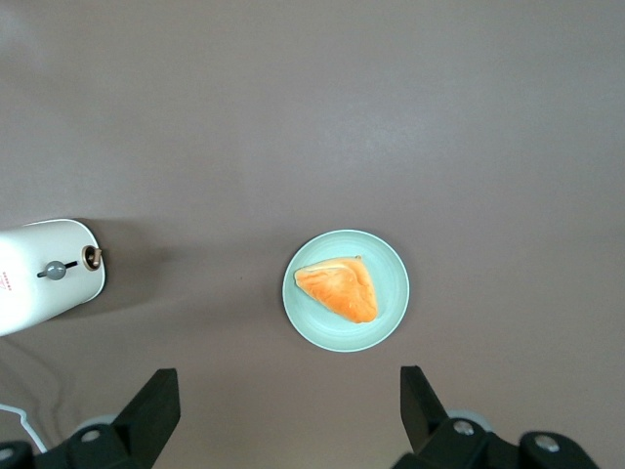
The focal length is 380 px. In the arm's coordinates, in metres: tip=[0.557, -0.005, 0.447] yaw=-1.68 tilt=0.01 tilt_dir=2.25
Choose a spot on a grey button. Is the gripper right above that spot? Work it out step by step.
Grey button: pixel (56, 271)
Spot straight below the gripper: (314, 230)
Offset right in the image ≈ -0.319 m
Offset up in the image ≈ -0.025 m
Image right, in the arm's axes = (cos(yaw), sin(yaw)) = (cos(-1.68), sin(-1.68)) = (-0.109, -0.994)
Image up, in the arm's axes = (-sin(yaw), cos(yaw)) = (0.994, -0.109)
Move = offset right · image right + offset up · image up = -0.319 · (-0.109, -0.994) + (-0.025) · (0.994, -0.109) = (0.010, 0.320) m
Target = tip + move = (0.557, -0.005) + (0.010, 0.320) = (0.567, 0.315) m
Distance to move = √(0.010² + 0.320²) = 0.320 m
Lined up (within 0.02 m)? 0.320 ≥ 0.02, so no
